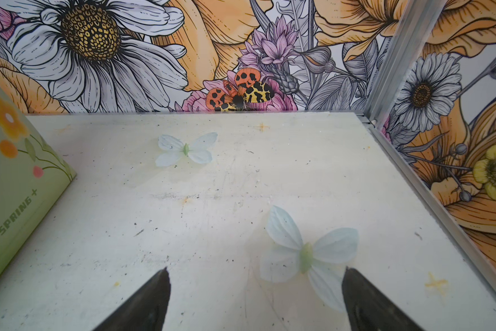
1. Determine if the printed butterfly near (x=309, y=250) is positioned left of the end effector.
no
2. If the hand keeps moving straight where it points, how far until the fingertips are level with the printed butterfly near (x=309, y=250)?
Approximately 3.3 inches.
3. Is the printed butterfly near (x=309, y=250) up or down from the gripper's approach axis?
Down.
